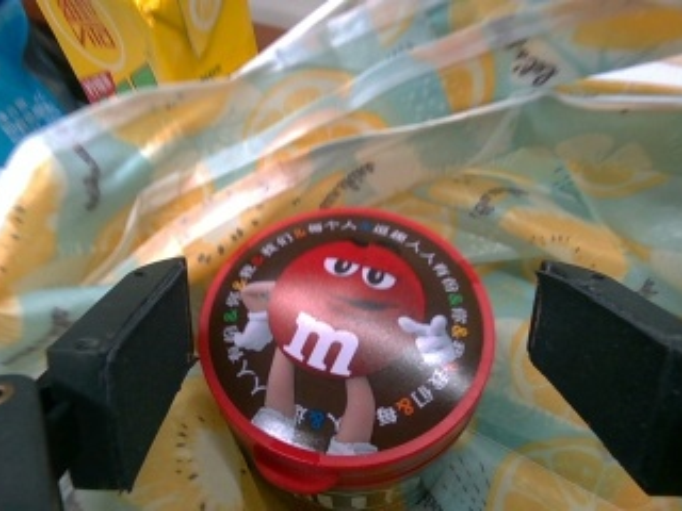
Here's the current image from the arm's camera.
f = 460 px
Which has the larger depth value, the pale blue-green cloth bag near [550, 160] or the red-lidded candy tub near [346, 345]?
pale blue-green cloth bag
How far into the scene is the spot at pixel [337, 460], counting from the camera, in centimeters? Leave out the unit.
8.3
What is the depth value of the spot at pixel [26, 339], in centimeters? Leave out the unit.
9.6
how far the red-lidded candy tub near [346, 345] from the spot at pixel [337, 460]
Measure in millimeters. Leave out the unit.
22
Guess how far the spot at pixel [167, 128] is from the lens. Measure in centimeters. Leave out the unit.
12.7
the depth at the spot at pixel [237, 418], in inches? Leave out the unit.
3.5
